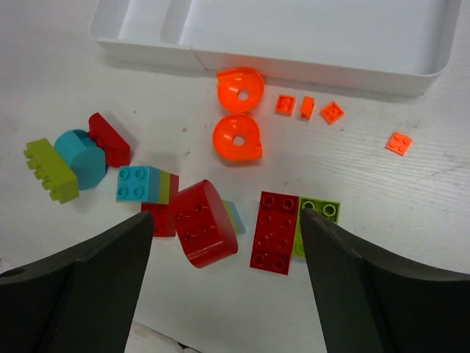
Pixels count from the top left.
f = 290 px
Query: Suppose the image is cut down the middle and the two halves trade places. Would the lime green brick at pixel (56, 174) then sit in the left-hand half?
Result: no
Query: Is the right half of the image free of the lime green brick at pixel (56, 174)?
Result: yes
Query: If the image were displayed upside down on a monitor, which of the lime green brick at pixel (56, 174) or the translucent orange round lego at pixel (240, 88) would a viewer see further up the screen?
Result: the lime green brick
